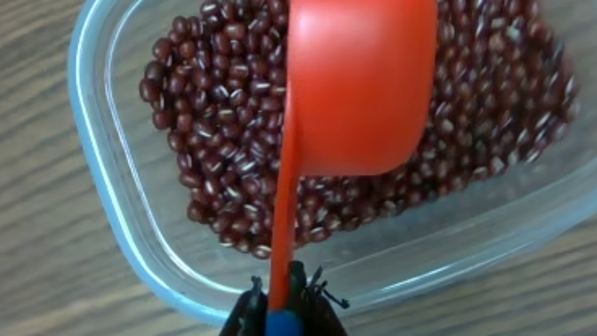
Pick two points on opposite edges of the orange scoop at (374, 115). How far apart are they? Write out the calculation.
Actual size ≈ 2.9 cm
Opposite edges: (285, 108), (424, 119)
Apparent size = √((424 − 285)² + (119 − 108)²) = 139 px
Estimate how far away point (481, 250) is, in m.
0.138
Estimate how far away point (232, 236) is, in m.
0.178
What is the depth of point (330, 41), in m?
0.098
